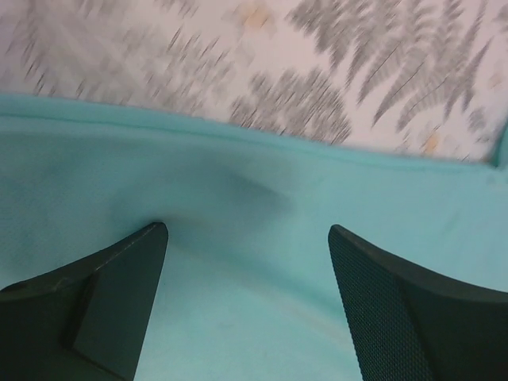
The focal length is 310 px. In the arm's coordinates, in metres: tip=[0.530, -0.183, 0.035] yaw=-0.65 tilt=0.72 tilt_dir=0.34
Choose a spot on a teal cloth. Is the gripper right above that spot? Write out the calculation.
Teal cloth: pixel (249, 202)
Spot straight below the gripper: (231, 219)
Gap right in the picture ≈ 0.010 m
Gap up in the picture ≈ 0.008 m
Picture right, in the arm's axes = (cos(yaw), sin(yaw)) = (cos(-0.65), sin(-0.65)) = (0.796, -0.605)
Picture up, in the arm's axes = (-sin(yaw), cos(yaw)) = (0.605, 0.796)
Move = gap right * picture right + gap up * picture up = 0.010 * (0.796, -0.605) + 0.008 * (0.605, 0.796) = (0.013, 0.000) m
Target = tip + move = (0.530, -0.183) + (0.013, 0.000) = (0.543, -0.183) m
Length of the move = sqrt(0.013^2 + 0.000^2) = 0.013 m
Lined up (within 0.02 m)? 0.013 < 0.02, so yes
